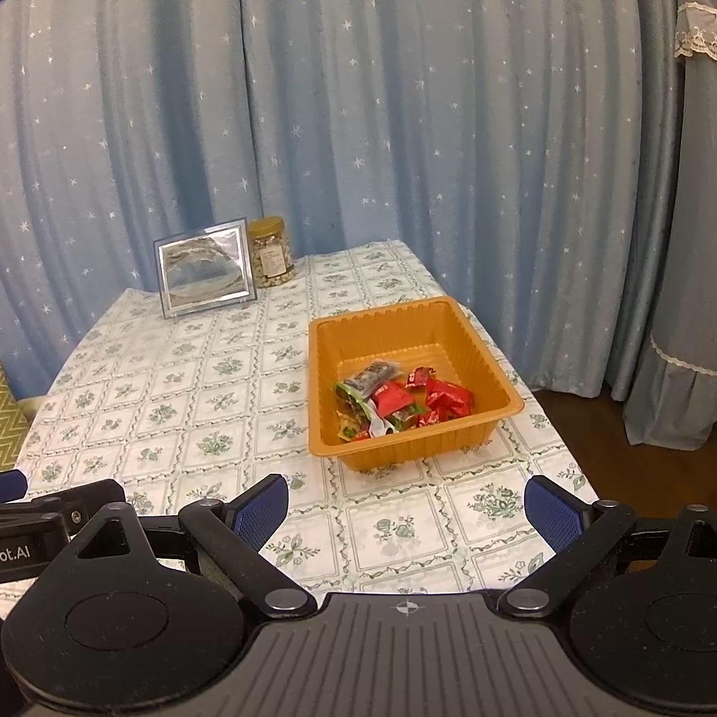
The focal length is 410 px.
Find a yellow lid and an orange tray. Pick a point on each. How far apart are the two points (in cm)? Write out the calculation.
Yellow lid: pixel (262, 228), depth ~ 79.4 cm
Orange tray: pixel (427, 332), depth ~ 60.8 cm
Difference in the image plane ~ 42.1 cm
Depth difference = 79.4 - 60.8 = 18.6 cm
Straight-line distance = sqrt(difference in the image plane**2 + depth difference**2) = sqrt(42.1**2 + 18.6**2) = 46.0 cm
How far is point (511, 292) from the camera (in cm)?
115.7
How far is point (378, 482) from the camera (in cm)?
42.3
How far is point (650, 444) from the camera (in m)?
1.371
